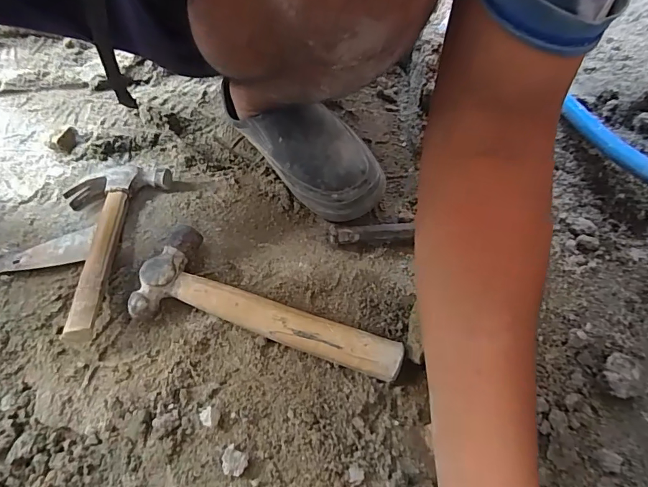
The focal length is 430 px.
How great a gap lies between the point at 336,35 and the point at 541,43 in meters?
0.12

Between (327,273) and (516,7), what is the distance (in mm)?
274

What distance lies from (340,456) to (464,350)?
0.463ft

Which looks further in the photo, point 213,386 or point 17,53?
point 17,53

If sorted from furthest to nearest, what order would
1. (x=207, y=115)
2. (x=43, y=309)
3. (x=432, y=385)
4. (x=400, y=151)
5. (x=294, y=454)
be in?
1. (x=207, y=115)
2. (x=400, y=151)
3. (x=43, y=309)
4. (x=294, y=454)
5. (x=432, y=385)

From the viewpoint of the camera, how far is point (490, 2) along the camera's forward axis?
22.1cm

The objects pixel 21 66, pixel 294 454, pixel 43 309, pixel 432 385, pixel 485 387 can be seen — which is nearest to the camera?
pixel 485 387

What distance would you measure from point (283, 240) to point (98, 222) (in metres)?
0.21

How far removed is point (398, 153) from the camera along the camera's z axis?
1.762ft

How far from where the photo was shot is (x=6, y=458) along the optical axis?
1.173 feet

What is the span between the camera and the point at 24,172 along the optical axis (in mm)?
541

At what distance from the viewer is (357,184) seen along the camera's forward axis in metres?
0.44

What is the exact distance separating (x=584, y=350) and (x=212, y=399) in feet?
1.04

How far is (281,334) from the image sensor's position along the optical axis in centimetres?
37.4

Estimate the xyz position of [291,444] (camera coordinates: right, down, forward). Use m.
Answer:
(-0.026, 0.161, 0.341)

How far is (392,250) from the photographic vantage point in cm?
44.1

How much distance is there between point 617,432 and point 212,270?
1.226 ft

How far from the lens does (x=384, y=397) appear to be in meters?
0.36

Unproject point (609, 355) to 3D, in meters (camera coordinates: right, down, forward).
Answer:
(0.236, 0.092, 0.352)

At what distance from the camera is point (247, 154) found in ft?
1.88

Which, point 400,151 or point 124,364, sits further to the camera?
point 400,151

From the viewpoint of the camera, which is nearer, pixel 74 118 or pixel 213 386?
pixel 213 386

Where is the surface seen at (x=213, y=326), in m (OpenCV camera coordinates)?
(-0.104, 0.077, 0.401)
